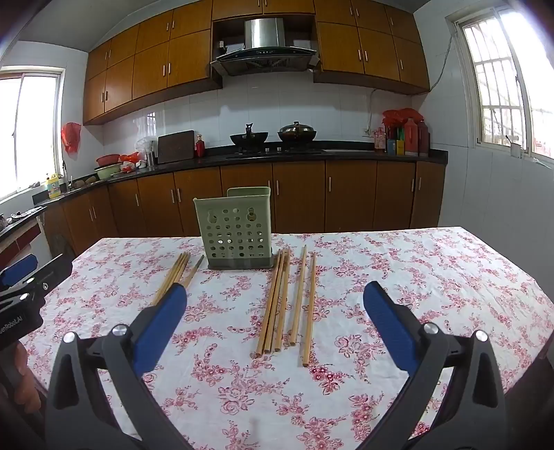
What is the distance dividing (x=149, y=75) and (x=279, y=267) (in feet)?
6.778

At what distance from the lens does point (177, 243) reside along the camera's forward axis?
0.501m

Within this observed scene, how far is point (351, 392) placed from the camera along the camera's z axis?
0.161 m

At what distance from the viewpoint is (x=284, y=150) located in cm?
162.3

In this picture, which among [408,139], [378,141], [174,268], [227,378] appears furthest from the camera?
[378,141]

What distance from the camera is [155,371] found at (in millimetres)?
180

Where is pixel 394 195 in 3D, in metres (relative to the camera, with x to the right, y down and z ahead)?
(0.961, -0.246, 1.527)

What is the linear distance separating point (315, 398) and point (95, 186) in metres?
2.050

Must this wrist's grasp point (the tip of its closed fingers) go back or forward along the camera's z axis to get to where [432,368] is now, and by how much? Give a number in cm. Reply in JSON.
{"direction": "back", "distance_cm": 8.6}

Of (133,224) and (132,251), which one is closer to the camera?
(132,251)

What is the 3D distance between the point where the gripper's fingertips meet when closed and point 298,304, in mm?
192

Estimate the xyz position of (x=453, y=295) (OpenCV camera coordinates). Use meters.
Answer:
(0.310, 0.122, 0.261)

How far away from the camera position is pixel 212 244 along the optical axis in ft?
1.256

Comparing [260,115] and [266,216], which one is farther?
[260,115]

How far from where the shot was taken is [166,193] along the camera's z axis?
152.2cm

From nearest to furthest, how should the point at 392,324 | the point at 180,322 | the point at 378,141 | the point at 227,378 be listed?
the point at 392,324, the point at 227,378, the point at 180,322, the point at 378,141

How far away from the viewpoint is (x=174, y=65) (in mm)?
1297

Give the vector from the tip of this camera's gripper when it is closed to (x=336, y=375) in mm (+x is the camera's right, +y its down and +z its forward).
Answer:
(65, 128, 56)

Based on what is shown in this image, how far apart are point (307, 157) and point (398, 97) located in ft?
4.725

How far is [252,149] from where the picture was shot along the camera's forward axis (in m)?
1.664

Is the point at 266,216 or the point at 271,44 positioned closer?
the point at 266,216

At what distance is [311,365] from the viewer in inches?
7.97

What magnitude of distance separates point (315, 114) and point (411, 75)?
3.522 ft

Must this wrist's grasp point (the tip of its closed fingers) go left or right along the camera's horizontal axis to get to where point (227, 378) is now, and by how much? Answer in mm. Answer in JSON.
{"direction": "left", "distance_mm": 55}

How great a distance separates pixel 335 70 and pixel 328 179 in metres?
0.946

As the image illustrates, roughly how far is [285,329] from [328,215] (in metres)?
1.414

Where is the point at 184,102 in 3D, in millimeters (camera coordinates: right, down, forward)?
(-935, -1262, 1766)
